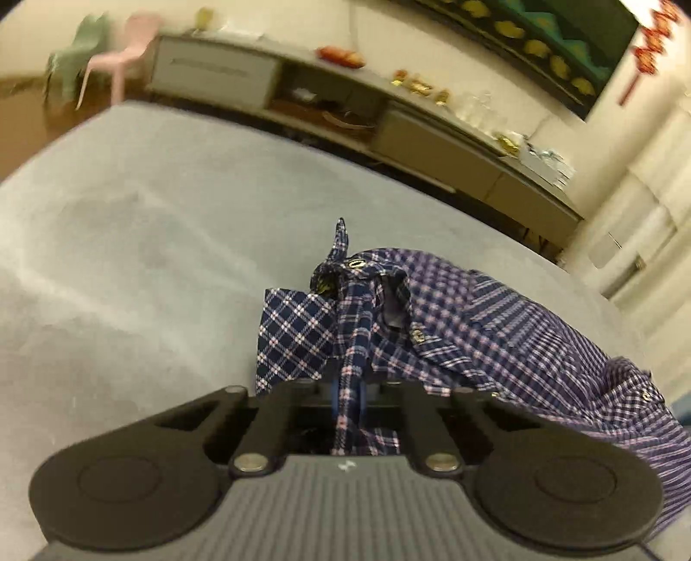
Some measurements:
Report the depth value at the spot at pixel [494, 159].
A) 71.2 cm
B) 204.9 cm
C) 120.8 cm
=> C)
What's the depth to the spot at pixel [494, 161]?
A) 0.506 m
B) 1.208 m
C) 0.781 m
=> B)
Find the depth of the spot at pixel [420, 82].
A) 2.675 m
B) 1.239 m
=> B)
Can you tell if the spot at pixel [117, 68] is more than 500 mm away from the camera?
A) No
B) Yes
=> B)
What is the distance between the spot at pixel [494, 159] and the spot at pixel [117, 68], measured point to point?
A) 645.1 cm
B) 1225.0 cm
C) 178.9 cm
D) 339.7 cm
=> C)
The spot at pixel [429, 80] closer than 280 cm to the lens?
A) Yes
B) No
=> A)
